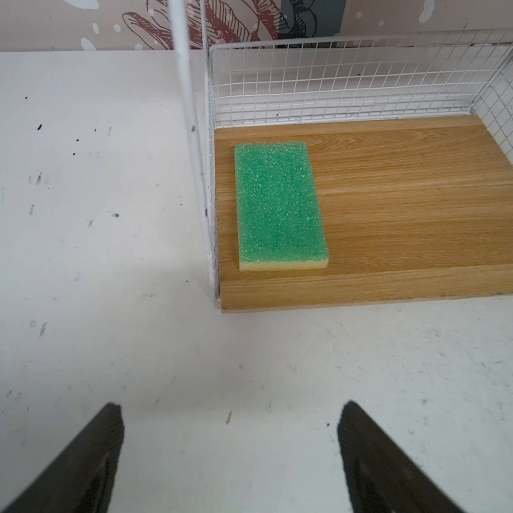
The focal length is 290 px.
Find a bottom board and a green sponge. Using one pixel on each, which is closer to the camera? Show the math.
Bottom board: at (438, 225), depth ~ 25.0 cm
Green sponge: at (281, 239), depth ~ 22.3 cm
Depths: 22.3 < 25.0
Closer: green sponge
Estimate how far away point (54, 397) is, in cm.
20.8
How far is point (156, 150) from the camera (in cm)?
31.5
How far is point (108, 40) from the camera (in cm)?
42.6
